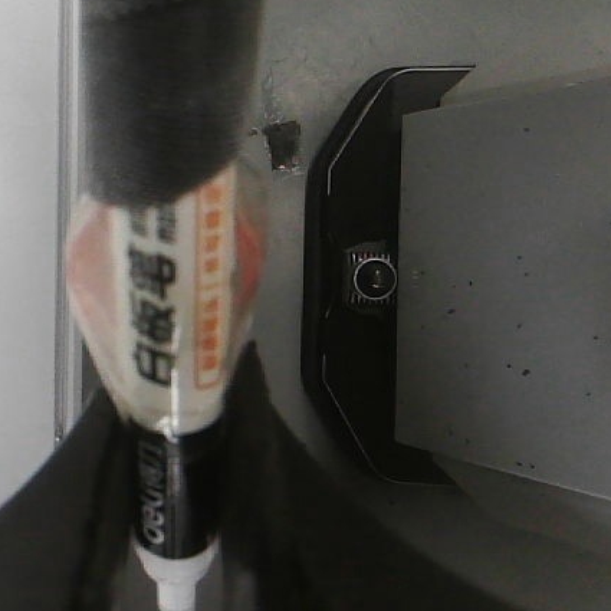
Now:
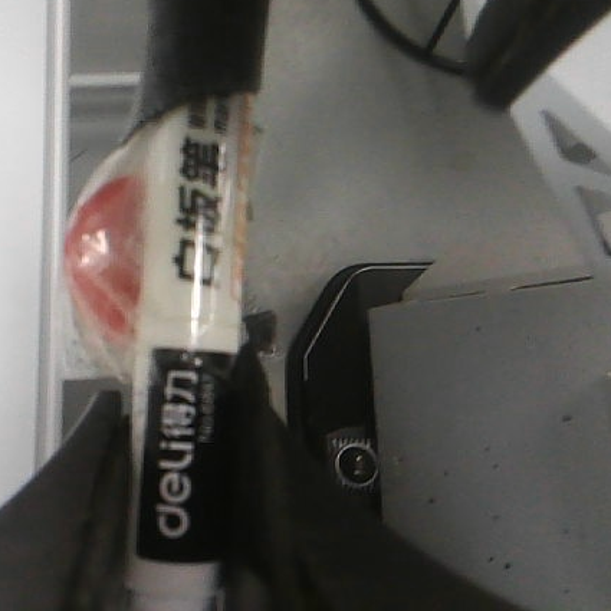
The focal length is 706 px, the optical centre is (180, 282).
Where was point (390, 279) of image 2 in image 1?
[429, 81]
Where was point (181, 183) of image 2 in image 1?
moved
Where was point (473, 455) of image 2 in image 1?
[503, 264]
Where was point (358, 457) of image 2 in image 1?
[377, 271]
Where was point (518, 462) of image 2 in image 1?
[552, 270]
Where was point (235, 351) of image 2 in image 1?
moved
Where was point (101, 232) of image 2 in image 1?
moved
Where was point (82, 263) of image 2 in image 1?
moved
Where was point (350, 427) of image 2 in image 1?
[370, 242]
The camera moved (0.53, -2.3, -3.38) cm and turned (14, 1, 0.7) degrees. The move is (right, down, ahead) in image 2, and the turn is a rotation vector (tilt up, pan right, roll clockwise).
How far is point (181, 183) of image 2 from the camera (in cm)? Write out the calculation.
Same point in image 1: it moved, so can't triangulate
Depth by eye ≈ 10.1 cm
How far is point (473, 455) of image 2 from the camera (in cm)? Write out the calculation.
Same point in image 1: (503, 264)
Lens distortion: small
Without the rotation = (503, 264) rotated by (-14, -1, -0.7) degrees = (496, 434)
Shift in x = 496 - 473 = 23 px
Pixels from centre = 496 - 180 = 316 px
Depth = (focal length · move right - pixels from centre · move ahead) / shift = (706 · 0.53 - 316 · (-3.38)) / 23 = (374.18 - (-1068.08)) / 23 = 1442.26 / 23 = 62.7 cm
